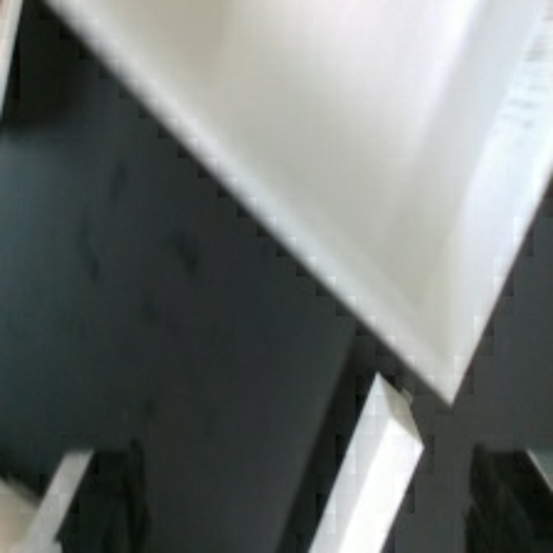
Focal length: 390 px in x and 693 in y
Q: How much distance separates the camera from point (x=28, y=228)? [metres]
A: 0.220
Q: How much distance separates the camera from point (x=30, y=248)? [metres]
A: 0.222
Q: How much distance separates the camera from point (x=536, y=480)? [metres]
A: 0.076
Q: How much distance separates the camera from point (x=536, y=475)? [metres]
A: 0.077
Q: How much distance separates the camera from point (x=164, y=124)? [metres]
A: 0.210
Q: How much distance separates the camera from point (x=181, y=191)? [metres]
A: 0.216
